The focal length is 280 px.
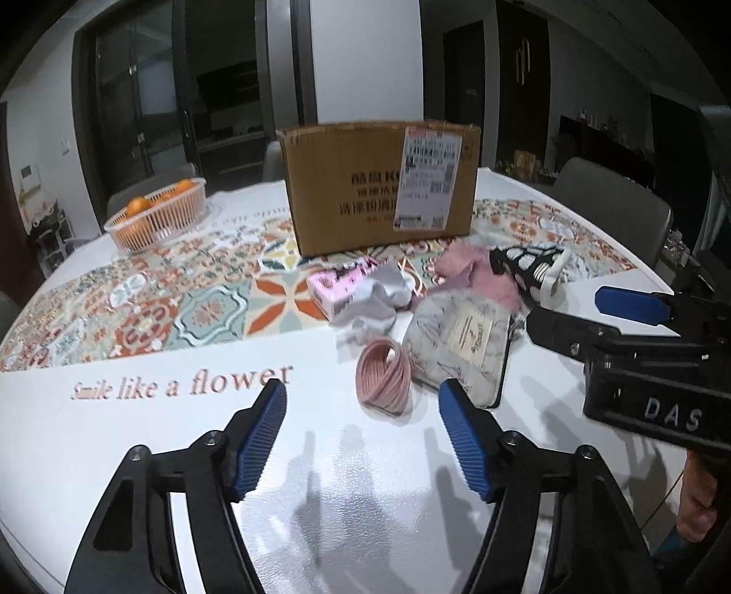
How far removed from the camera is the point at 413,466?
14.5 cm

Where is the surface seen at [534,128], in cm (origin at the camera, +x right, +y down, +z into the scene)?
(170.5, -180.1, 195.1)

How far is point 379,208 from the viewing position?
0.304m

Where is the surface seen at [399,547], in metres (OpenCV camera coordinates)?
(0.019, 0.125, 0.108)

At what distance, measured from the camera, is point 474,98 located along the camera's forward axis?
7.082 ft

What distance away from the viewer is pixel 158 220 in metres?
0.396

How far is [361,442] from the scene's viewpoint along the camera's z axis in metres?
0.160

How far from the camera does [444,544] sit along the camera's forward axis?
107 mm

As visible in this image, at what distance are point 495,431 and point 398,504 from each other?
0.089 m

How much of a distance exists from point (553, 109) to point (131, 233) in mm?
3350

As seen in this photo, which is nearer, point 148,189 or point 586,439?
point 586,439

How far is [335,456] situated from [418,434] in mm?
53

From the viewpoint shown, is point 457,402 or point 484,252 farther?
point 484,252

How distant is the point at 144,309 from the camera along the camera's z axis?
27.4cm

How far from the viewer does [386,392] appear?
0.544 feet

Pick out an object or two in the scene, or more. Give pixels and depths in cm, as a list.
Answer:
- white desk [137, 434]: 15.2 cm

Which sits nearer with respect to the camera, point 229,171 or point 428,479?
point 428,479

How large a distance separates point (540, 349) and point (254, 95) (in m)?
3.801
